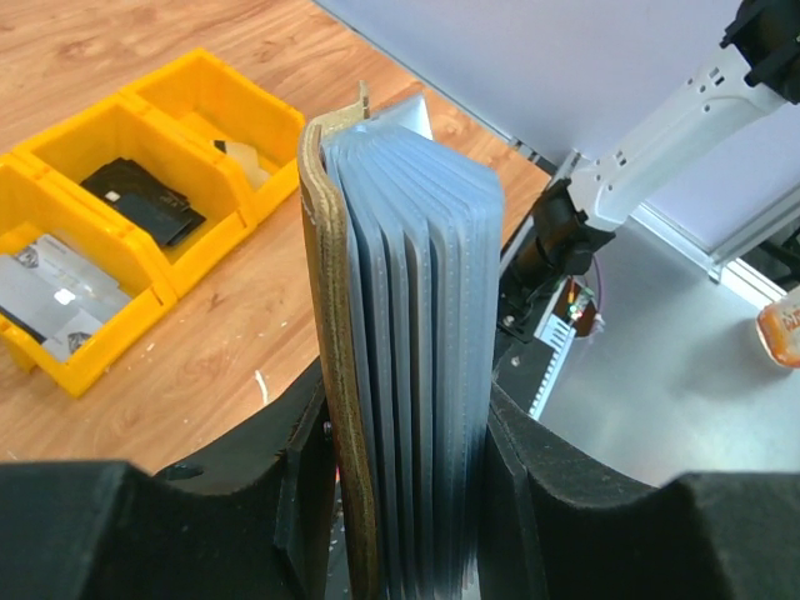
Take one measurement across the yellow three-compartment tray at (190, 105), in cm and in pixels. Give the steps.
True span ≈ 18.7 cm
Opposite edges: (42, 133), (190, 287)
Apparent span = √((190 - 42)² + (287 - 133)²) = 214 px
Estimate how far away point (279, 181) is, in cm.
58.7
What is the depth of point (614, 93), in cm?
80.4
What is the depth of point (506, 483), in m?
0.079
